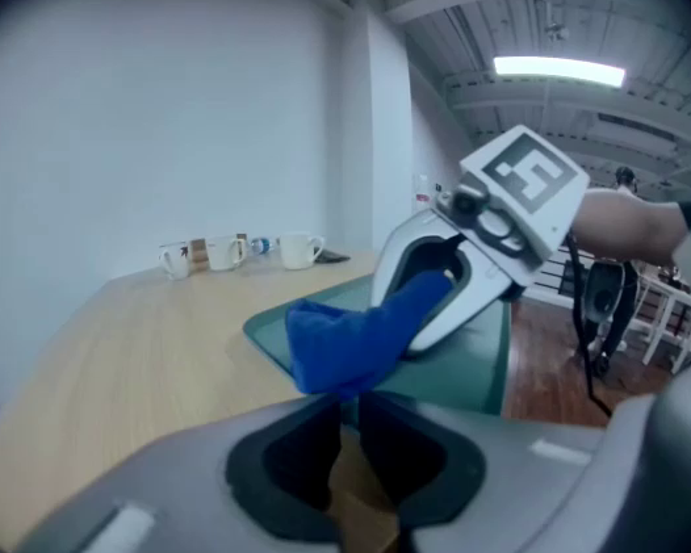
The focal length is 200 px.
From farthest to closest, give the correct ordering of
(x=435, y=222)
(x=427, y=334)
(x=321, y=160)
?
(x=321, y=160)
(x=435, y=222)
(x=427, y=334)

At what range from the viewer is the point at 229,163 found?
77.9cm

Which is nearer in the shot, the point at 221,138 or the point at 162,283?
the point at 162,283

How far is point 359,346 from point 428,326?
0.193 ft

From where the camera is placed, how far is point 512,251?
0.12 m

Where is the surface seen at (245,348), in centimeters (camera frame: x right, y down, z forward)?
(-10.0, 7.1, 17.4)

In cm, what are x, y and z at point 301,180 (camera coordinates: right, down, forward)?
(-24.4, -54.6, 105.9)

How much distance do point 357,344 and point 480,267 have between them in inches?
4.32

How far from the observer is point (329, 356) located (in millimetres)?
104

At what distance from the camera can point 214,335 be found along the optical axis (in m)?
0.19

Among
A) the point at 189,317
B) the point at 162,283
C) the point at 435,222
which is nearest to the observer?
the point at 435,222

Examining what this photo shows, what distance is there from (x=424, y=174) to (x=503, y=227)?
2.50 metres

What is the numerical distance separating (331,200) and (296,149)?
1.228ft

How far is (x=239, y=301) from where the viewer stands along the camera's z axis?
29.3 cm

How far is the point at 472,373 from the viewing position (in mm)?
136

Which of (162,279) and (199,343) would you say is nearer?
(199,343)

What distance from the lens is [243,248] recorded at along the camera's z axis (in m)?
0.53

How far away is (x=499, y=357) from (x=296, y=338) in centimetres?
18.4

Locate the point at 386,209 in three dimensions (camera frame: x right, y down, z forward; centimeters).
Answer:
(26.7, -43.5, 125.0)

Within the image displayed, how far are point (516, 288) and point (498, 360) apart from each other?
0.07 metres

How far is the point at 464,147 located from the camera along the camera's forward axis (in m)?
2.91

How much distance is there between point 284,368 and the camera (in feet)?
0.48

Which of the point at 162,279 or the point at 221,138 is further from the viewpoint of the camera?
the point at 221,138
